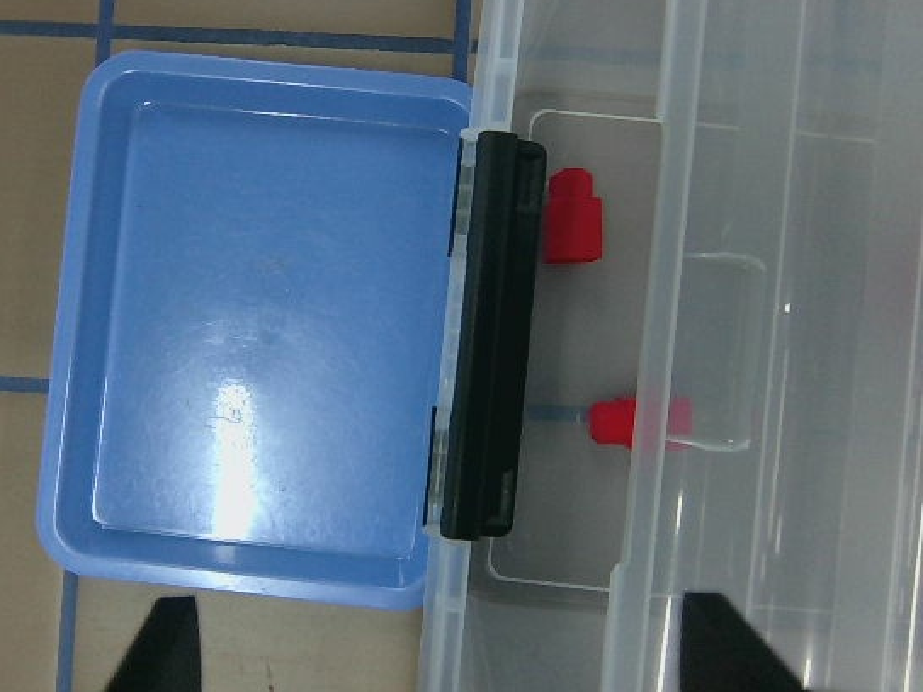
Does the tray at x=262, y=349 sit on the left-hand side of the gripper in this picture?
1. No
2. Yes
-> 2. Yes
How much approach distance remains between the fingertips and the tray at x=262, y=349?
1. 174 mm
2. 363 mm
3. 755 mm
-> 2. 363 mm
